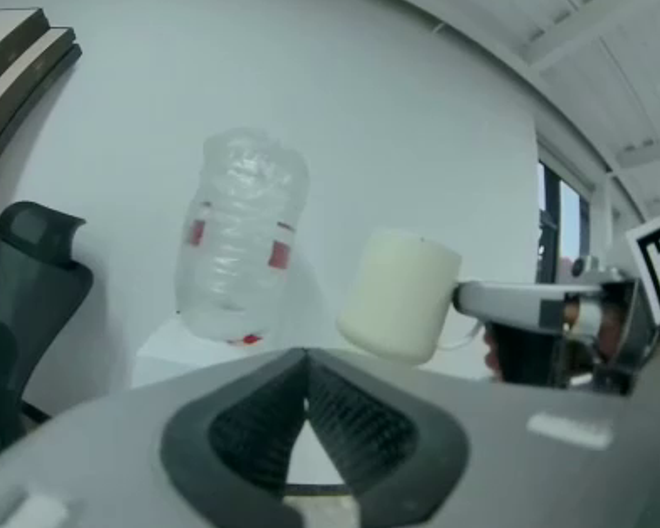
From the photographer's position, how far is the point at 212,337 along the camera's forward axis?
19.62 inches

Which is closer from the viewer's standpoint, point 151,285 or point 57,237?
point 57,237

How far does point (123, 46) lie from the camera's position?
0.639 metres

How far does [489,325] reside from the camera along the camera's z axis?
0.605 feet

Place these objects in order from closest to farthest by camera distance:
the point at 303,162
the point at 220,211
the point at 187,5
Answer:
the point at 220,211 → the point at 303,162 → the point at 187,5

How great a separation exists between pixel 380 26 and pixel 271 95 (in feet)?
2.852

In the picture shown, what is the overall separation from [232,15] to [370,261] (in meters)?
1.402

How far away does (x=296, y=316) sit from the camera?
3.067 ft

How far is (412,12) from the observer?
115.9 centimetres

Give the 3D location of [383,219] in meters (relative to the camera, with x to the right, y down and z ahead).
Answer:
(0.229, -0.184, 1.058)

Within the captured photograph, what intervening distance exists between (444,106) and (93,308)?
189.9 cm

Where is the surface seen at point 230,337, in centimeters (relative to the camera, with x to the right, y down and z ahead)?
(-20.6, 16.1, 50.9)

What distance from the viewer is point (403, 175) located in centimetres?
109.4

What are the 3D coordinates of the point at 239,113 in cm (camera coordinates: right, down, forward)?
(-35.0, -59.6, 84.6)

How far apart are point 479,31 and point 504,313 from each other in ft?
6.361

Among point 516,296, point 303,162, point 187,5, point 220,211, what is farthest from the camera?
point 187,5

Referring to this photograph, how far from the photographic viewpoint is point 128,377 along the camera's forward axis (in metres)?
0.745

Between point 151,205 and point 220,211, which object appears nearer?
point 220,211

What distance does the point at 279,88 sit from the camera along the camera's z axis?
89.7 cm

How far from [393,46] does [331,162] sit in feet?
2.847

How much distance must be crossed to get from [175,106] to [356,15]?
44.56 inches

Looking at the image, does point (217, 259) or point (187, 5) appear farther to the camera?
point (187, 5)

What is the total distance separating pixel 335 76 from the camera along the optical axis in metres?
0.980
